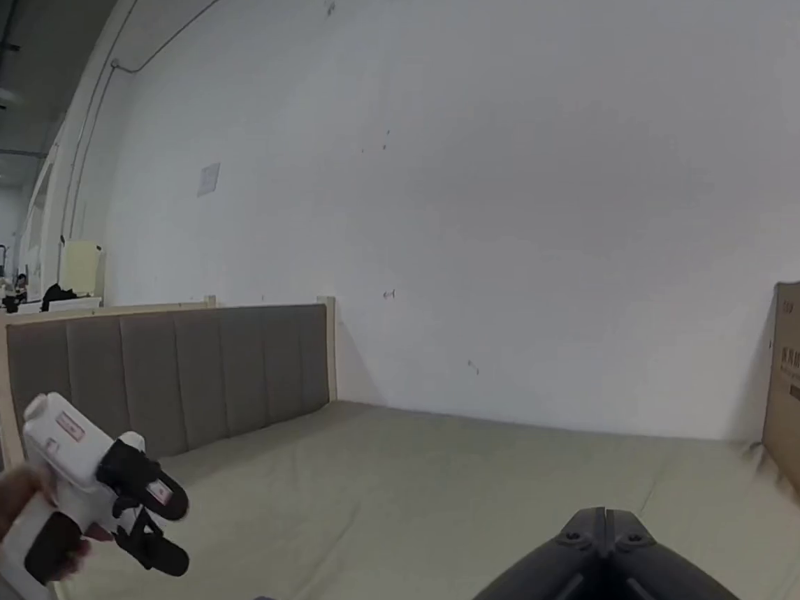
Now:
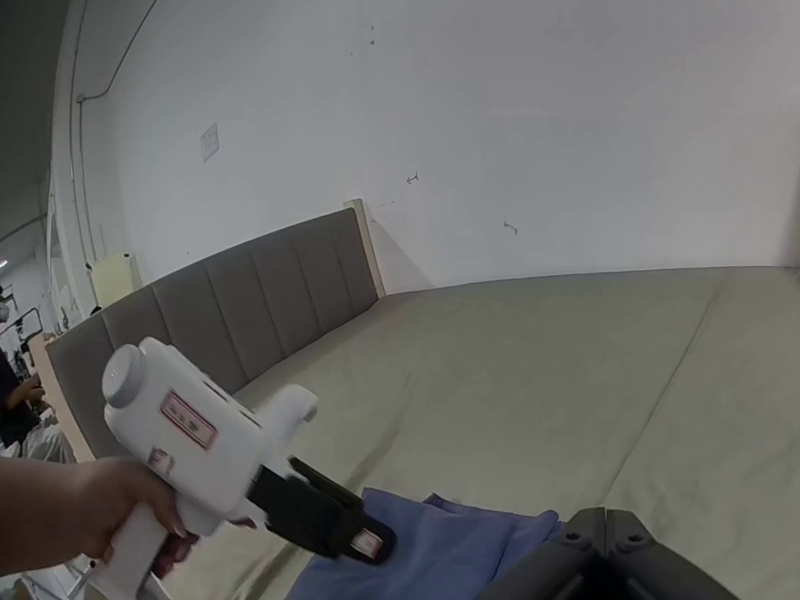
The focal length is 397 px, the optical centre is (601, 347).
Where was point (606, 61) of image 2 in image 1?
[593, 225]
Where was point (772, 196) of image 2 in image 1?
[725, 375]
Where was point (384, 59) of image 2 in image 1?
[391, 165]
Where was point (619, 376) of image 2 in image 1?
hidden
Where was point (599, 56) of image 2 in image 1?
[588, 219]
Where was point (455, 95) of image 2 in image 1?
[448, 223]
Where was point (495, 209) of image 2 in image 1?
[462, 345]
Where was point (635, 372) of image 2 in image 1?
hidden
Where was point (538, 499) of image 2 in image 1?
out of view
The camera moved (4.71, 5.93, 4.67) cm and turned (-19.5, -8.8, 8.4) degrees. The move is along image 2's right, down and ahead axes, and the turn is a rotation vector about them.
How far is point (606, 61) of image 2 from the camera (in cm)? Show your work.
Match in image 1: (593, 225)
Lens distortion: too large to triangulate
Depth by eye ≈ 92.2 cm
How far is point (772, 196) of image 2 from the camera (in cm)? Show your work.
Match in image 1: (725, 375)
Lens distortion: too large to triangulate
Depth by eye ≈ 100.5 cm
